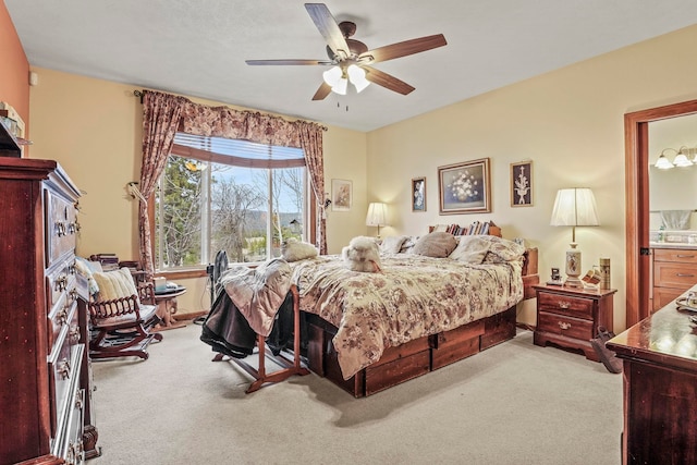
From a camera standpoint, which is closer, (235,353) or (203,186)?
(235,353)

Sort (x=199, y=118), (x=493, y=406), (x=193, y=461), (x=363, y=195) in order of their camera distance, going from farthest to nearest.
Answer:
(x=363, y=195) → (x=199, y=118) → (x=493, y=406) → (x=193, y=461)

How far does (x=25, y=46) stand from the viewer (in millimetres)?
3135

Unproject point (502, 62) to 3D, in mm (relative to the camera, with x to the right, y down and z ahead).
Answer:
(1562, -1722, 3527)

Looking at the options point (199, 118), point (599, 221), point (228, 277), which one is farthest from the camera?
point (199, 118)

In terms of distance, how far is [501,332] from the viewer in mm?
3508

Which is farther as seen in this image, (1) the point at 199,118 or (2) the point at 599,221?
(1) the point at 199,118

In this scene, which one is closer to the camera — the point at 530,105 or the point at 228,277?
the point at 228,277

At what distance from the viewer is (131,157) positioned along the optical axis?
4.08m

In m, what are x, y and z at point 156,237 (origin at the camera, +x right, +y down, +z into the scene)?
(-2.39, 0.07, 4.33)

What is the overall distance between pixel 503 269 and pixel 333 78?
2372 millimetres

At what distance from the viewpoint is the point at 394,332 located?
242cm

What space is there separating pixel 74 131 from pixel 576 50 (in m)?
5.18

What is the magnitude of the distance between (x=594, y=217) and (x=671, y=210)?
1.24m

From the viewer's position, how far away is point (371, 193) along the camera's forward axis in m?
6.14

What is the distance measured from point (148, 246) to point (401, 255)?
9.76ft

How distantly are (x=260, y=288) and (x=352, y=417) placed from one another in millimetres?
1032

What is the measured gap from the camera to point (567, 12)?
268 centimetres

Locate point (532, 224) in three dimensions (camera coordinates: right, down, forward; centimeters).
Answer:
(209, -9, 397)

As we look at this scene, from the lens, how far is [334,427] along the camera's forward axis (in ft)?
6.70

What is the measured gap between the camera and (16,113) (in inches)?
114

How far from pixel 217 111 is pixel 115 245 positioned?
2.05 m

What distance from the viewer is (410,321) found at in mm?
2514
